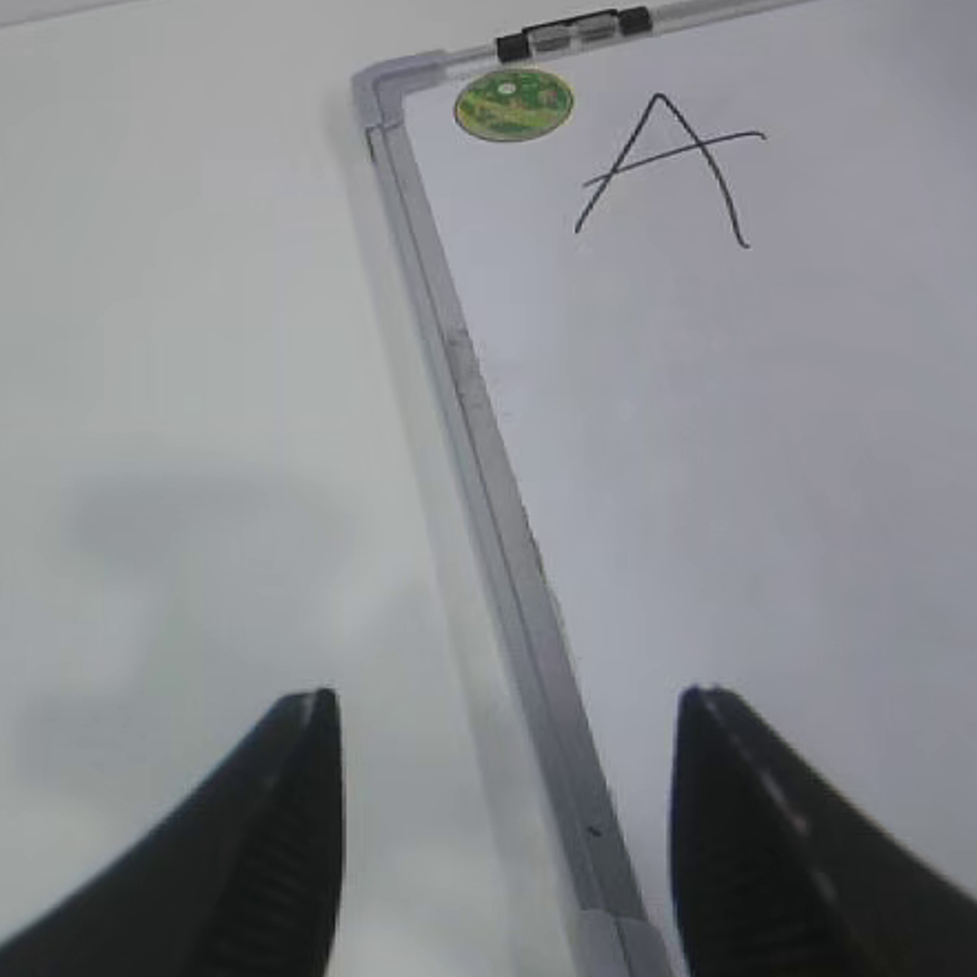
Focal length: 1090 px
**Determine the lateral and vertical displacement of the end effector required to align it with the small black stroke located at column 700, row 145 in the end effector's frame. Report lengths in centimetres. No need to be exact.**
Move the gripper 9 centimetres to the right and 4 centimetres up.

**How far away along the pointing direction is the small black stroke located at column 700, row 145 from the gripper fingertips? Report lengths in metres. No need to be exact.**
Close to 0.41 metres.

